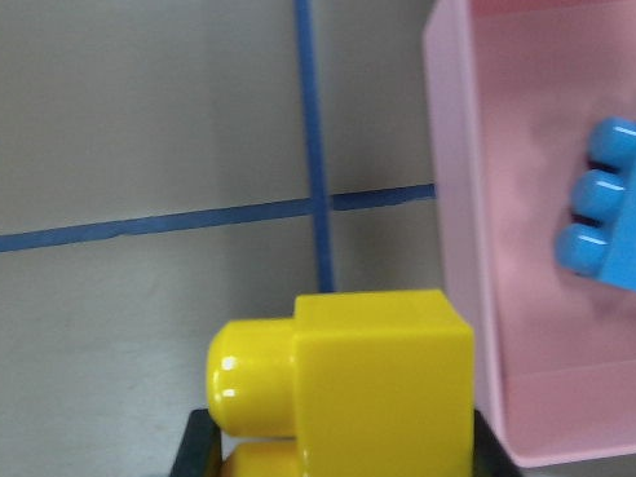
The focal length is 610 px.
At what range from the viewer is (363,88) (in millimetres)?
378

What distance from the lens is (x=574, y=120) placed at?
0.38 metres

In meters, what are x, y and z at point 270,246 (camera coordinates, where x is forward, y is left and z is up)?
(0.385, 0.030, -0.005)

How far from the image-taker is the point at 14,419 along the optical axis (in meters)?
0.39

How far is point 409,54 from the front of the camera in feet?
1.24

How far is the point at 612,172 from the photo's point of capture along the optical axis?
37.1 centimetres

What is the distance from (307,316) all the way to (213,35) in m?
0.28

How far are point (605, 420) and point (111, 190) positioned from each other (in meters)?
0.31

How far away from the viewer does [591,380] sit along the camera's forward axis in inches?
14.68

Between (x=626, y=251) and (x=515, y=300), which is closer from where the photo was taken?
(x=626, y=251)

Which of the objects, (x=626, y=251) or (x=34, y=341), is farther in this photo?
(x=34, y=341)

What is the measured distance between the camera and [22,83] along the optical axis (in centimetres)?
37.0

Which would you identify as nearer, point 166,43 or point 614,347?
point 166,43

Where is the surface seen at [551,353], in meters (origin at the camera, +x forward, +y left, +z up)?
(0.396, -0.150, -0.074)

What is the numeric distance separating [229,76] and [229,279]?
0.13 m

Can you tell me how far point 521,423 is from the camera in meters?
0.32

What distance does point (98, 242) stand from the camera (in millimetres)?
381

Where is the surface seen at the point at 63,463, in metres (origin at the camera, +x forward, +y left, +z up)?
(0.391, 0.164, -0.145)

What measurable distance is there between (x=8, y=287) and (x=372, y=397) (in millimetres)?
324

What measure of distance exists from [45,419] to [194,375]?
10.0 cm

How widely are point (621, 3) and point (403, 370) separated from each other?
0.34 meters
